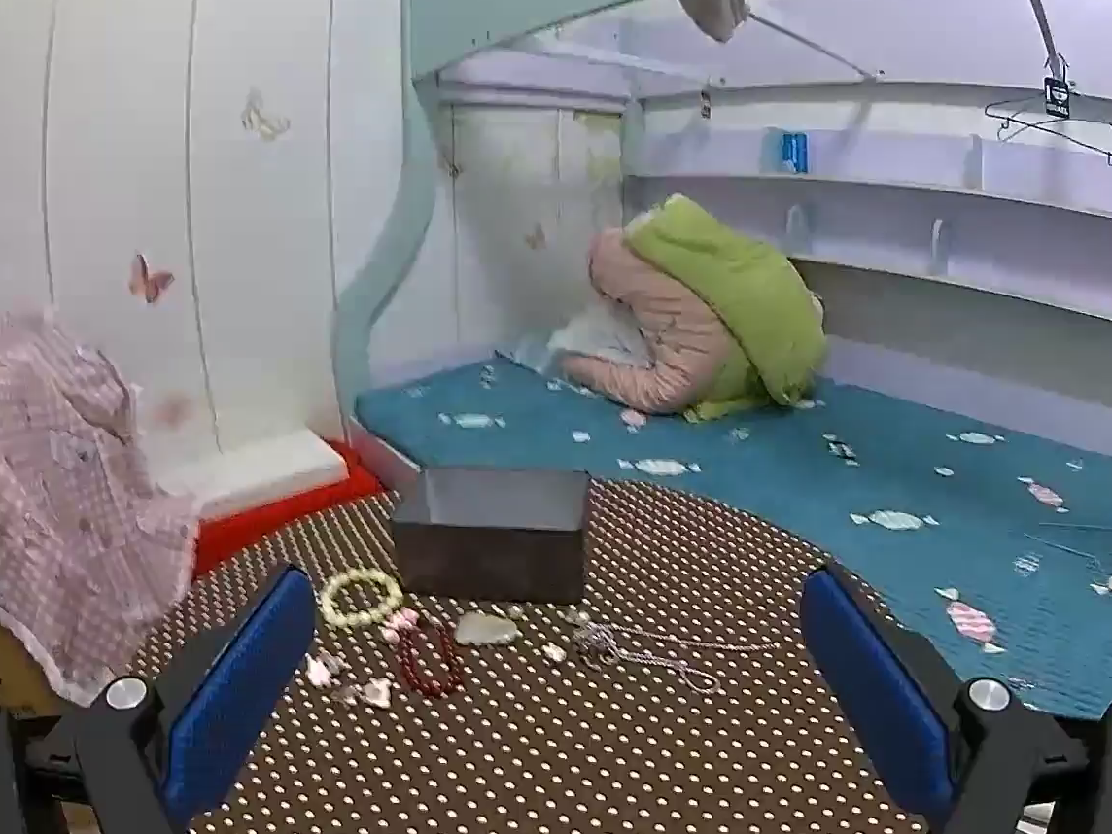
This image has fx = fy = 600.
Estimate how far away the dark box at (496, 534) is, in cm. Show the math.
Real size ~ 14.2 cm
Edges: (391, 531), (586, 538)
Apparent size = sqrt((586 - 391)**2 + (538 - 531)**2) = 195 px
Depth = focal length * real size / apparent size = 600 * 14.2 / 195 = 43.7 cm
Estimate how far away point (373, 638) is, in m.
0.39
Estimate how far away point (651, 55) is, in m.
1.93
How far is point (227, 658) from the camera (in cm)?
7.4
